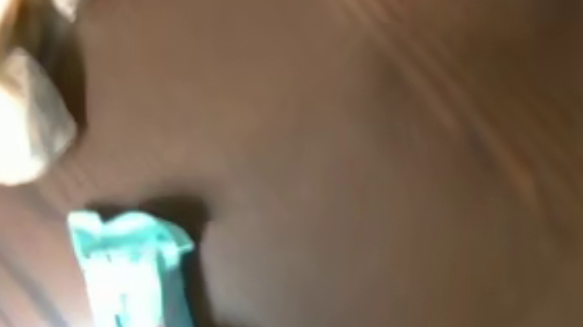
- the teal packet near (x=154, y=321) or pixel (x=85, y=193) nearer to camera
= teal packet near (x=154, y=321)
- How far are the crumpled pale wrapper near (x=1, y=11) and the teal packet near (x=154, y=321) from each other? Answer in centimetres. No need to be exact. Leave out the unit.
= 18
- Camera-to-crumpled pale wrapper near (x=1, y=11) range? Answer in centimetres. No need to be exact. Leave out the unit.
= 34
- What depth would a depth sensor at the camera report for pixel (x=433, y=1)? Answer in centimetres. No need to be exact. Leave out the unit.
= 40
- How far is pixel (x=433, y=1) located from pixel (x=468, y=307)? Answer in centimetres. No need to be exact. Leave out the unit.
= 17
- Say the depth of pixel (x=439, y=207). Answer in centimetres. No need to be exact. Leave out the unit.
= 39
